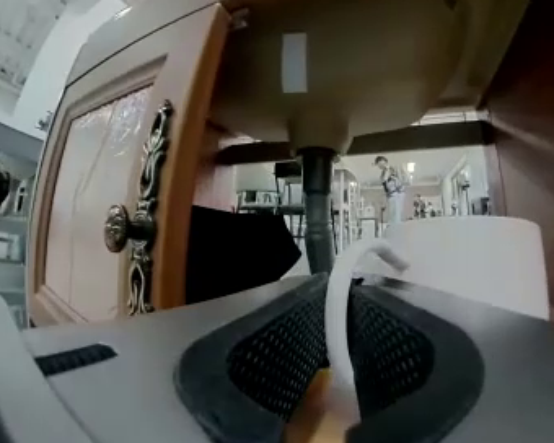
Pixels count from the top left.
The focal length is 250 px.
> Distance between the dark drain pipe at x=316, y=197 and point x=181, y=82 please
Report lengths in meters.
0.213 meters
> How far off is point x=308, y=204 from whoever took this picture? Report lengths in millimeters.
318 millimeters
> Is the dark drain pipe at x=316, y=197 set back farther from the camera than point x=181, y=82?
yes
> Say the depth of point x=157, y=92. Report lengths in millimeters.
158 millimeters
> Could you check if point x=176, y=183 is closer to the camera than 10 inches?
yes
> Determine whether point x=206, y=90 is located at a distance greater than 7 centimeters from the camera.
yes
